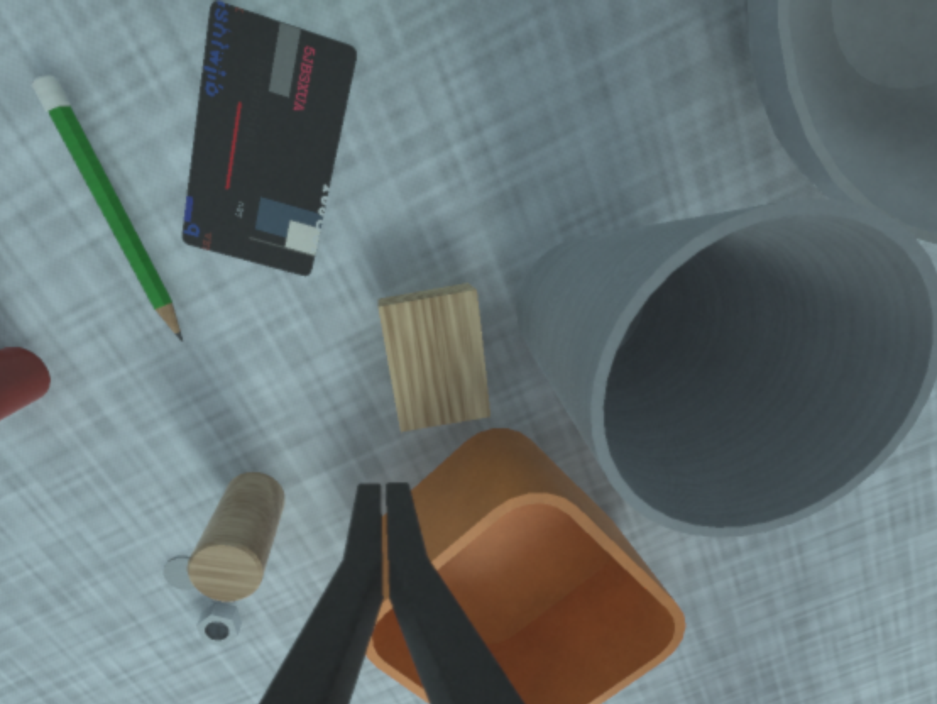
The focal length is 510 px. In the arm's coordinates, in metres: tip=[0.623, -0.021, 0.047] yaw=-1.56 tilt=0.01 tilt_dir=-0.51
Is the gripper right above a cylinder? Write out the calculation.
Cylinder: at (237, 539)
Going straight down, the gripper lands at: (378, 368)
Gap right in the picture: about -0.057 m
Gap up in the picture: about -0.050 m
Picture right, in the arm's axes = (cos(yaw), sin(yaw)) = (cos(-1.56), sin(-1.56)) = (0.011, -1.000)
Picture up, in the arm's axes = (-sin(yaw), cos(yaw)) = (1.000, 0.011)
Move = gap right * picture right + gap up * picture up = -0.057 * (0.011, -1.000) + (-0.050) * (1.000, 0.011) = (-0.051, 0.056) m
New position = tip + move = (0.623, -0.021) + (-0.051, 0.056) = (0.572, 0.035) m
Length of the move = sqrt((-0.051)^2 + 0.056^2) = 0.076 m
Lined up (within 0.02 m)? 0.076 >= 0.02, so no
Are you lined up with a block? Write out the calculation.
Block: at (435, 356)
Going straight down, the gripper lands at: (378, 368)
Gap right in the picture: about 0.024 m
Gap up in the picture: about 0.011 m
Picture right, in the arm's axes = (cos(yaw), sin(yaw)) = (cos(-1.56), sin(-1.56)) = (0.011, -1.000)
Picture up, in the arm's axes = (-sin(yaw), cos(yaw)) = (1.000, 0.011)
Move = gap right * picture right + gap up * picture up = 0.024 * (0.011, -1.000) + 0.011 * (1.000, 0.011) = (0.011, -0.024) m
New position = tip + move = (0.623, -0.021) + (0.011, -0.024) = (0.634, -0.045) m
Length of the move = sqrt(0.011^2 + (-0.024)^2) = 0.026 m
Lined up (within 0.02 m)? 0.026 >= 0.02, so no
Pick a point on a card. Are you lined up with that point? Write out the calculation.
Card: at (264, 139)
Going straight down, the gripper lands at: (378, 368)
Gap right in the picture: about -0.041 m
Gap up in the picture: about 0.094 m
Picture right, in the arm's axes = (cos(yaw), sin(yaw)) = (cos(-1.56), sin(-1.56)) = (0.011, -1.000)
Picture up, in the arm's axes = (-sin(yaw), cos(yaw)) = (1.000, 0.011)
Move = gap right * picture right + gap up * picture up = -0.041 * (0.011, -1.000) + 0.094 * (1.000, 0.011) = (0.094, 0.042) m
New position = tip + move = (0.623, -0.021) + (0.094, 0.042) = (0.717, 0.021) m
Length of the move = sqrt(0.094^2 + 0.042^2) = 0.103 m
Lined up (within 0.02 m)? 0.103 >= 0.02, so no
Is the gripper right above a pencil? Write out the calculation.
Pencil: at (105, 197)
Going straight down, the gripper lands at: (378, 368)
Gap right in the picture: about -0.102 m
Gap up in the picture: about 0.074 m
Picture right, in the arm's axes = (cos(yaw), sin(yaw)) = (cos(-1.56), sin(-1.56)) = (0.011, -1.000)
Picture up, in the arm's axes = (-sin(yaw), cos(yaw)) = (1.000, 0.011)
Move = gap right * picture right + gap up * picture up = -0.102 * (0.011, -1.000) + 0.074 * (1.000, 0.011) = (0.073, 0.103) m
New position = tip + move = (0.623, -0.021) + (0.073, 0.103) = (0.696, 0.082) m
Length of the move = sqrt(0.073^2 + 0.103^2) = 0.126 m
Lined up (within 0.02 m)? 0.126 >= 0.02, so no
